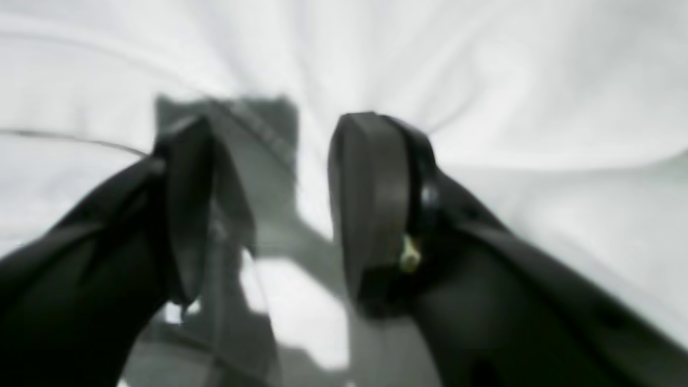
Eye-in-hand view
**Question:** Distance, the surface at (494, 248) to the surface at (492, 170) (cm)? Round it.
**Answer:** 7 cm

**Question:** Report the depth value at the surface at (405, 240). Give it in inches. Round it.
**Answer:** 3 in

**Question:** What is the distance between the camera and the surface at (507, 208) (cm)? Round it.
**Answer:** 13 cm

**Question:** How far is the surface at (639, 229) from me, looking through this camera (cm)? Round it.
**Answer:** 13 cm

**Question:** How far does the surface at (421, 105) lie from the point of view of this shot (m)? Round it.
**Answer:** 0.14 m

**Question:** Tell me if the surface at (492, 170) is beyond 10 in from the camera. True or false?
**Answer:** false

